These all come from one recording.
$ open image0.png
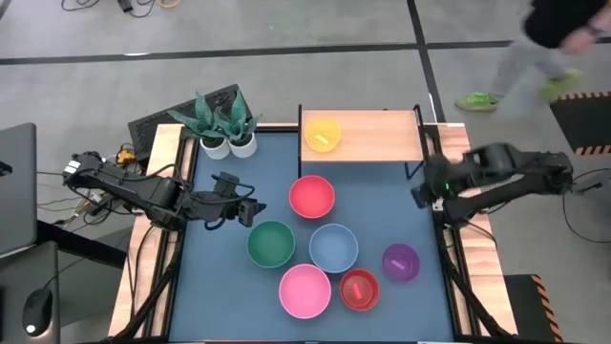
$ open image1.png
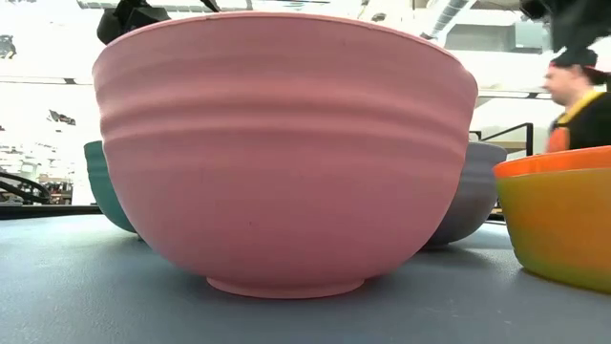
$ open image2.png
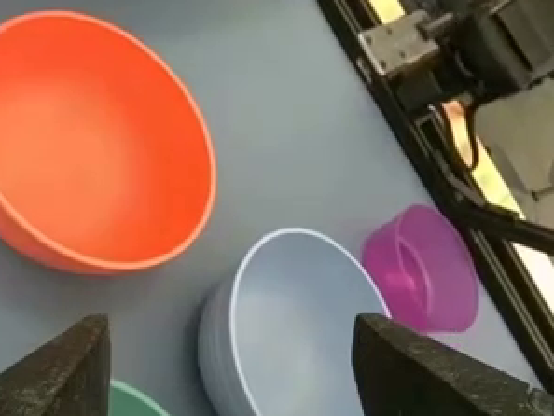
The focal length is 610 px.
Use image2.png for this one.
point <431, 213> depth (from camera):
59 centimetres
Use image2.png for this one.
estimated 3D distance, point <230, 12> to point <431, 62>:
22 centimetres
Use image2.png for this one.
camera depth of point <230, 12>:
56 centimetres
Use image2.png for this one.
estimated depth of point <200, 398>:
38 centimetres
